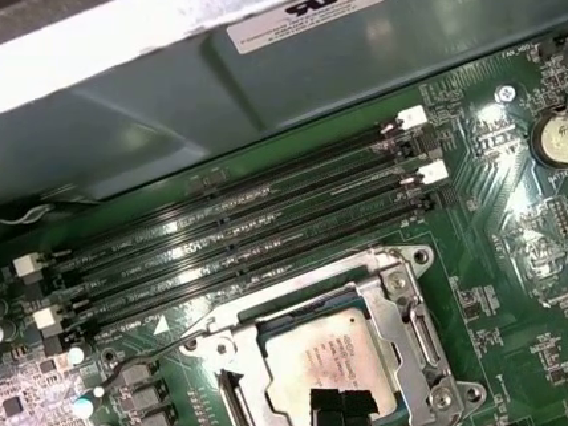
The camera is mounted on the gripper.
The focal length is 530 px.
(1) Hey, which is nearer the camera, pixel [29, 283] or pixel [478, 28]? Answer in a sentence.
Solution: Depth-wise, of pixel [29, 283] and pixel [478, 28], the nearer is pixel [478, 28].
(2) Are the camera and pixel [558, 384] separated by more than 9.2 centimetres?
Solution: Yes
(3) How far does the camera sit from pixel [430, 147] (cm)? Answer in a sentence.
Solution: The camera is separated from pixel [430, 147] by 18.4 centimetres.
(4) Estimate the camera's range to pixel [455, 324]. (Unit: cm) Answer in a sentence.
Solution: Looking through the camera, pixel [455, 324] is about 19.9 centimetres away.
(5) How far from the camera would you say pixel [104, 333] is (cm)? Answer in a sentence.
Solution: Pixel [104, 333] appears at a camera distance of 20.8 centimetres.
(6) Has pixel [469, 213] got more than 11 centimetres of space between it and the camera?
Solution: Yes
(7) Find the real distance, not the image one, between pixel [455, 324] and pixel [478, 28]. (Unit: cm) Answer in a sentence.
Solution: The straight-line distance between pixel [455, 324] and pixel [478, 28] is 10.8 centimetres.
